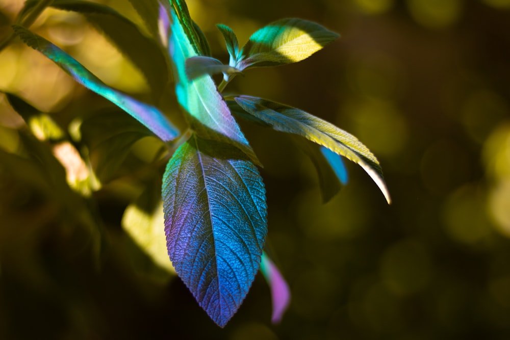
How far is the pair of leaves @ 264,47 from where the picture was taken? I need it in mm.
I'd estimate 222 millimeters.
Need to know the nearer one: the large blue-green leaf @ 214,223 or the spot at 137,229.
The closer one is the large blue-green leaf @ 214,223.
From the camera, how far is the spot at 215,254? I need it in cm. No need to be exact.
20 centimeters.
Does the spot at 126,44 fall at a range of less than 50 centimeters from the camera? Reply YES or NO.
YES
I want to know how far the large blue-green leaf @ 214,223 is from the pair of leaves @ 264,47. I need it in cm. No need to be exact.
Around 7 centimeters.
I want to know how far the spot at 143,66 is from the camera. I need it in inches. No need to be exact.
It's roughly 11 inches from the lens.
